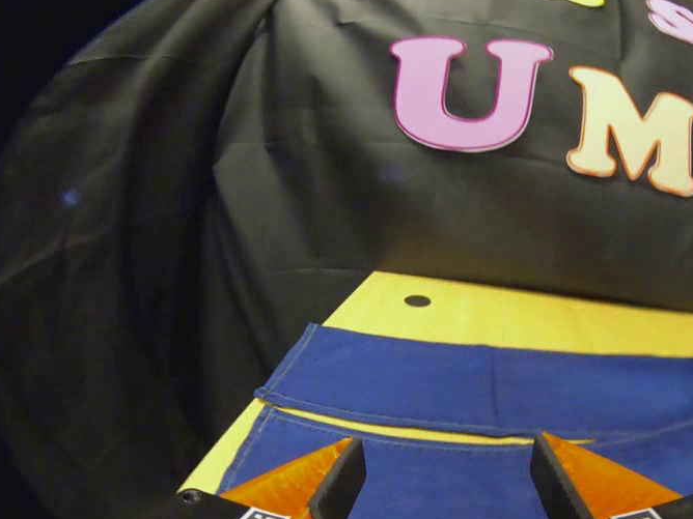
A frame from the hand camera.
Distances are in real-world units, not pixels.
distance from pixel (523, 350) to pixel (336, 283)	45.8 centimeters
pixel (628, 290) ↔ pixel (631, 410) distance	43.0 centimeters
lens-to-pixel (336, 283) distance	77.1 centimeters
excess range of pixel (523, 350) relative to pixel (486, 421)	13.9 centimeters
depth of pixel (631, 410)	24.8 centimeters
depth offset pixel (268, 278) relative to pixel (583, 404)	53.2 centimeters
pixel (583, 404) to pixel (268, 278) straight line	72.3 centimeters
